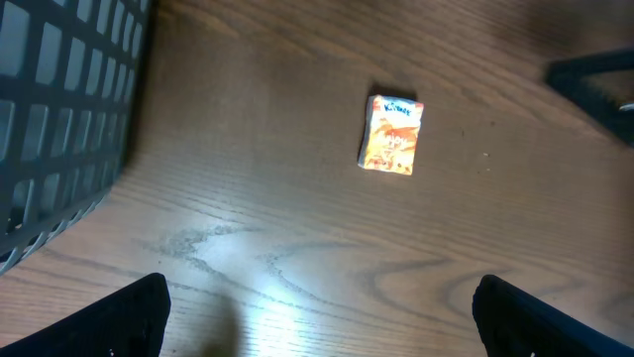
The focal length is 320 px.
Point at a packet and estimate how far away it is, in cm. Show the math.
Location: (394, 113)
Endpoints: (384, 171), (397, 98)
Apparent span = √((397 - 384)² + (171 - 98)²) = 74 px
Actual span ≈ 7.0 cm
Distance = focal length × actual span / apparent span = 320 × 7.0 / 74 = 30.3 cm
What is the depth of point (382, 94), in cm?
33.6
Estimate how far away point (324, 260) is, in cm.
34.8
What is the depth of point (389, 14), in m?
0.33
